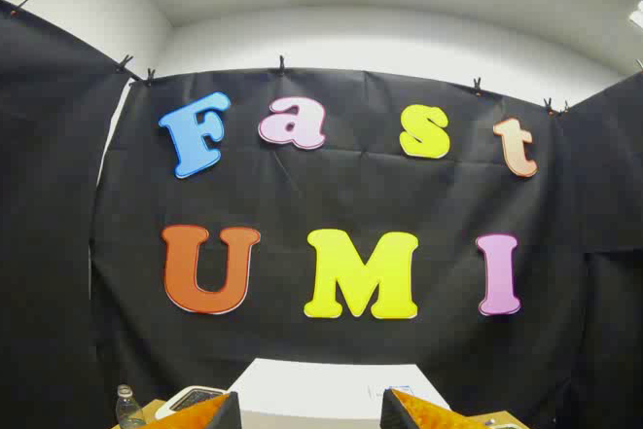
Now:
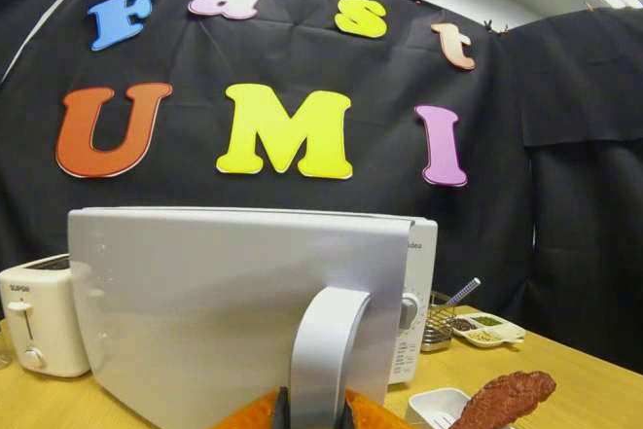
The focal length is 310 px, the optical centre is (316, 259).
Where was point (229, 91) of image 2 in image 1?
[310, 239]
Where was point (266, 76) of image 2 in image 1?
[341, 218]
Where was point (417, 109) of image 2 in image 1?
[478, 241]
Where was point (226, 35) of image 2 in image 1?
[299, 169]
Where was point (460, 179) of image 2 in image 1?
[513, 306]
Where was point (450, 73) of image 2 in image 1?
[512, 185]
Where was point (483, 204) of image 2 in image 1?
[538, 318]
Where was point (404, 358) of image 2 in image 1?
out of view
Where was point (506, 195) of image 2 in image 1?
[559, 308]
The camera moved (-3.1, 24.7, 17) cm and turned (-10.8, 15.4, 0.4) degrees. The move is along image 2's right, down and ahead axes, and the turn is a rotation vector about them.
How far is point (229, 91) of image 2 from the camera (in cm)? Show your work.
In image 1: (310, 239)
Lens distortion: too large to triangulate
Depth by eye ≈ 65.7 cm
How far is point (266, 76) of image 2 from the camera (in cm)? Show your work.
In image 1: (341, 218)
Lens distortion: too large to triangulate
Depth by eye ≈ 68.0 cm
